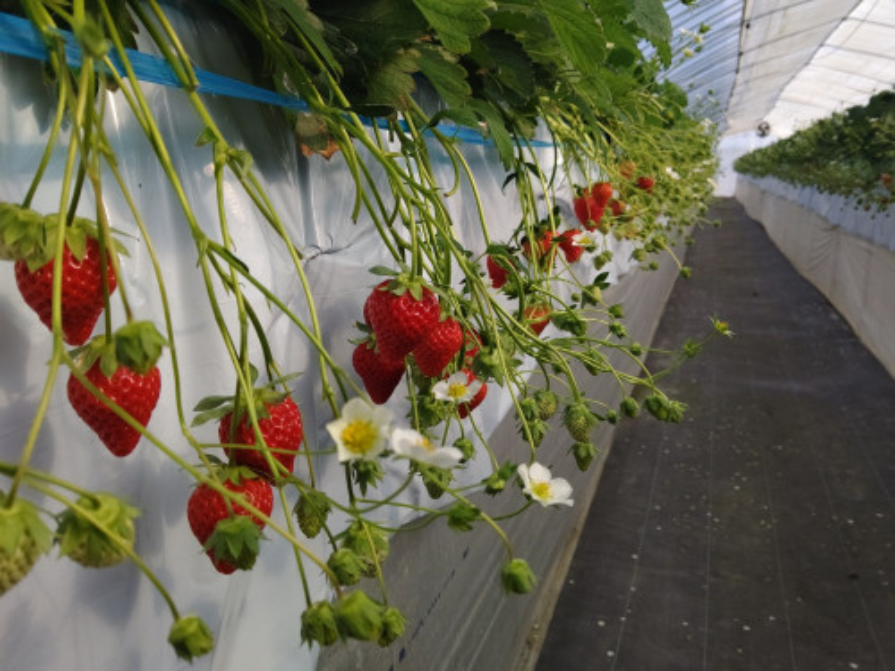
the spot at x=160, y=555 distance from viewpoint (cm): 65
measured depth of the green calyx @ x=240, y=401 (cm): 51
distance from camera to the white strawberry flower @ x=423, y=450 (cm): 46
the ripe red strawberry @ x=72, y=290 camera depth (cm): 47
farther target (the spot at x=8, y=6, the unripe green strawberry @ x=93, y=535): spot at x=8, y=6
